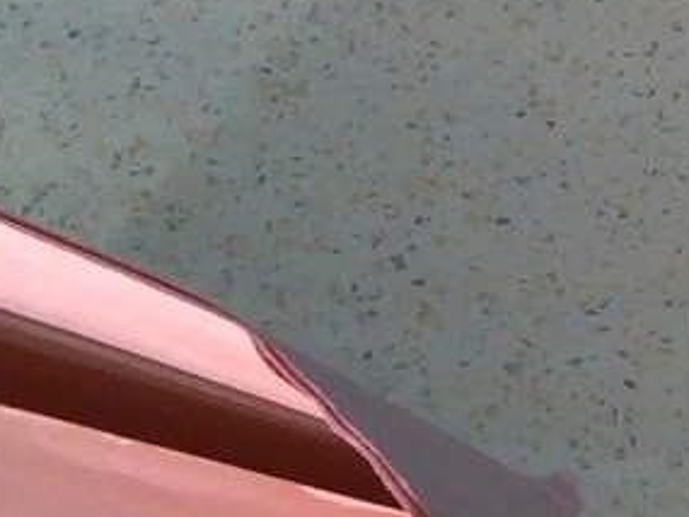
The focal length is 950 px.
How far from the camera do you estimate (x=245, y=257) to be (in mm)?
250

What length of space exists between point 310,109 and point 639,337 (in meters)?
0.108

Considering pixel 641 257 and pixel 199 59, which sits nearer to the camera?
pixel 641 257

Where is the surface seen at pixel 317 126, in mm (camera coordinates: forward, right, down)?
(262, -7, -36)

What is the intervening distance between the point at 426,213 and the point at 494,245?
0.065ft

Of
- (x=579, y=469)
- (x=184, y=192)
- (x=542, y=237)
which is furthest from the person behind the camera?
(x=184, y=192)

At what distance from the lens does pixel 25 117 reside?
0.280 meters

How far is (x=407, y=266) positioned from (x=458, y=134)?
41mm

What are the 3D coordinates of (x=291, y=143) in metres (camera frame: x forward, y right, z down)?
(0.261, -0.014, -0.031)

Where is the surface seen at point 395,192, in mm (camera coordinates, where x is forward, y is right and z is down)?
(249, 14, -17)

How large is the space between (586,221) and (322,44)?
92 millimetres

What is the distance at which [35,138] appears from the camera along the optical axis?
10.89 inches

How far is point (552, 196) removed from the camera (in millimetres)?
240

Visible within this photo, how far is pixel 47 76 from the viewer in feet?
0.936

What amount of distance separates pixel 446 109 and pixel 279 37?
54 millimetres

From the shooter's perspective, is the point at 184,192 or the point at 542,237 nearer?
the point at 542,237

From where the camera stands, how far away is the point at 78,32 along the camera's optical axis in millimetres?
290

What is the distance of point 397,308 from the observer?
0.236 meters

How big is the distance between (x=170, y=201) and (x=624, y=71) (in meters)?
0.127

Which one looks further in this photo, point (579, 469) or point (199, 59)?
point (199, 59)

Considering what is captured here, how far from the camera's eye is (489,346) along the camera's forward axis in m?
0.227

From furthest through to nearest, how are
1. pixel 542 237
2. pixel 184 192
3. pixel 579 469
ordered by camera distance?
pixel 184 192, pixel 542 237, pixel 579 469

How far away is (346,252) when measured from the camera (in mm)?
245
